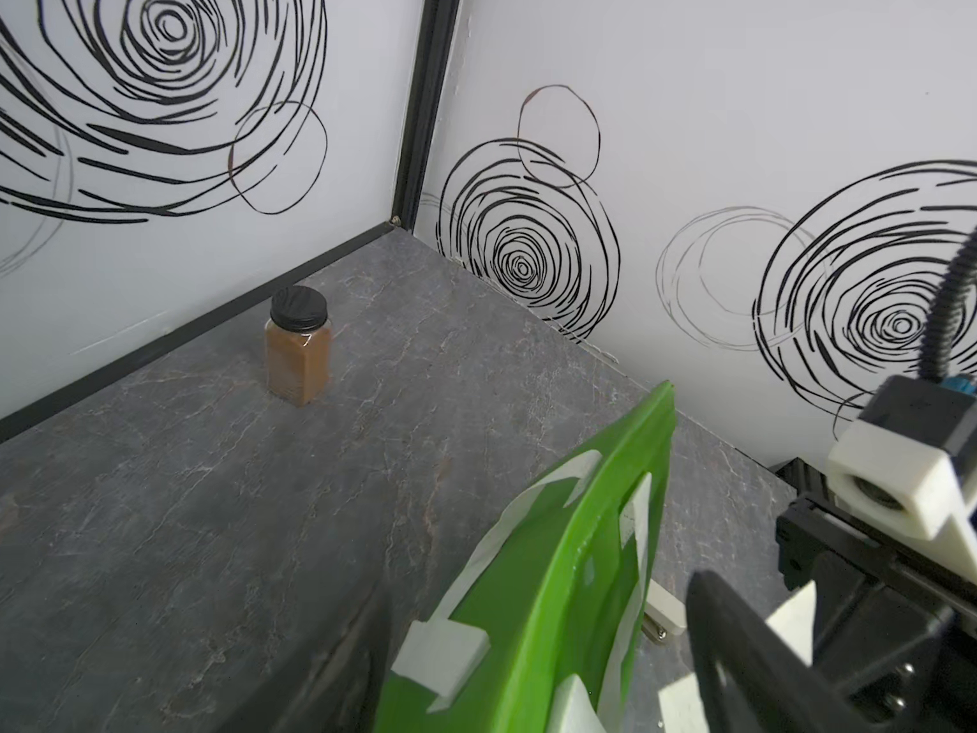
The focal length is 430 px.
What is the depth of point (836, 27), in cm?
41.5
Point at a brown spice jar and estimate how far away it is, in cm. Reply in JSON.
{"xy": [297, 327], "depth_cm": 36.0}
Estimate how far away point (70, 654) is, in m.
0.263
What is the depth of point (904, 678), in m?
0.174
